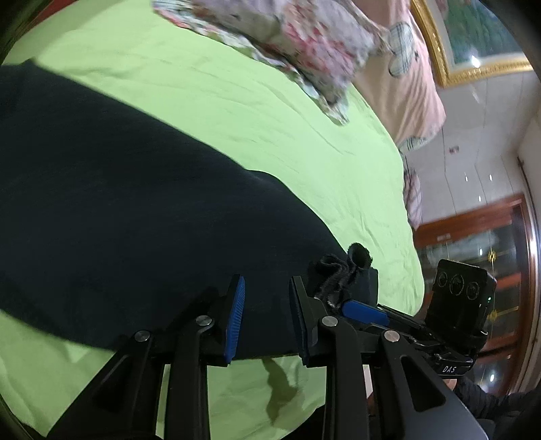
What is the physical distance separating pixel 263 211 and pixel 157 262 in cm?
10.0

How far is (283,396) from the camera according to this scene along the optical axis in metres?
0.173

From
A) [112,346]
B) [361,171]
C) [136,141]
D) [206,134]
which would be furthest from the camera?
[361,171]

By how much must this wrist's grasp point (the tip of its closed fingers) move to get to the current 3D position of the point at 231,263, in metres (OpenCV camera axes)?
(-0.026, -0.008, 0.026)

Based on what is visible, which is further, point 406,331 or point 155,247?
point 406,331

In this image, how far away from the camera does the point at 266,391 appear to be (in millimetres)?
161

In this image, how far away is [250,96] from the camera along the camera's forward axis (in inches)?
8.91

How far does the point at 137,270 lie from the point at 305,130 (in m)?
0.306

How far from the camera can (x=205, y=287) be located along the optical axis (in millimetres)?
137

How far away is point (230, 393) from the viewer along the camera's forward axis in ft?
0.449

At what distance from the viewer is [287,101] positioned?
0.290m

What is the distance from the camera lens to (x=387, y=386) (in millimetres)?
44

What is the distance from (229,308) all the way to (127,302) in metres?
0.070

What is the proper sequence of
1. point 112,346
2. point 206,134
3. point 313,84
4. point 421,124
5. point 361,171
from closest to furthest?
point 112,346
point 206,134
point 313,84
point 361,171
point 421,124

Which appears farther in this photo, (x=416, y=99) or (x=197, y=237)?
(x=416, y=99)

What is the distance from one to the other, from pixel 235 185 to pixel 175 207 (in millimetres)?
56

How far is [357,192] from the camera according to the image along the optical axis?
40.8 centimetres

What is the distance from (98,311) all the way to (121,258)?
0.120ft

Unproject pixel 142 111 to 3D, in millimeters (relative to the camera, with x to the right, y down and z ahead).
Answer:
(-97, -92, 125)

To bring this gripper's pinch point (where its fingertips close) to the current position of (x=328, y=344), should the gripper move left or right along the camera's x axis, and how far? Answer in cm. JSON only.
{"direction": "right", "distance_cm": 2.3}

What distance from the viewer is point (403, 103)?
544 millimetres

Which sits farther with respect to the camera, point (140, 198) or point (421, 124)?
point (421, 124)

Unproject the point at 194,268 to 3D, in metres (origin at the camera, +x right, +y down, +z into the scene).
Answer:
(-0.048, 0.028, 0.136)

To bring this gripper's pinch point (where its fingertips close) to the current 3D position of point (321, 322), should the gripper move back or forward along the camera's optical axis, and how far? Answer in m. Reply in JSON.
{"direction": "back", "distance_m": 0.057}

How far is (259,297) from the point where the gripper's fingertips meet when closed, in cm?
4.4

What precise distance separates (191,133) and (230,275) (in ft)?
0.407

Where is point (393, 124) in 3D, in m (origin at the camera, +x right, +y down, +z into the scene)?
(0.516, -0.418, 0.658)
